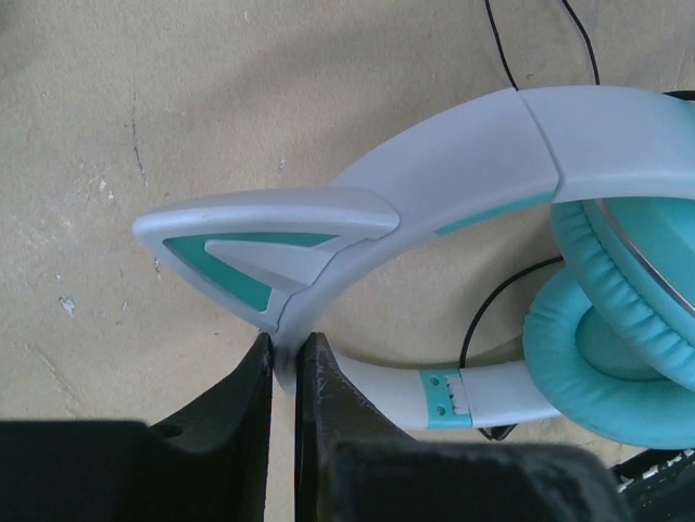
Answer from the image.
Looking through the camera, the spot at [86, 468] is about thirty-seven millimetres away.
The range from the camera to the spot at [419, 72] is two hundred one millimetres.
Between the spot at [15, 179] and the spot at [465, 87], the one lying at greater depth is the spot at [465, 87].
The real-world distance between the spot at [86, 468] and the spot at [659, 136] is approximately one hundred nine millimetres.
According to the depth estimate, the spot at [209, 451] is sixty-three millimetres from the camera.
